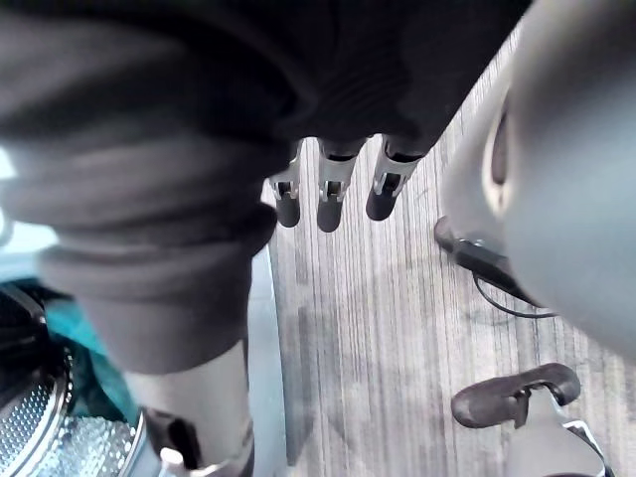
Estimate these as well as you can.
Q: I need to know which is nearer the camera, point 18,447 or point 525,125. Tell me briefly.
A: Point 525,125.
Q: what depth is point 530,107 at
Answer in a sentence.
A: It's 0.073 m away.
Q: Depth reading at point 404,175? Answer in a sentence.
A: Its depth is about 0.141 m.
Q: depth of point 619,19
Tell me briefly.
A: About 0.056 m.
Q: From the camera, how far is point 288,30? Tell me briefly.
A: 0.047 m or so.
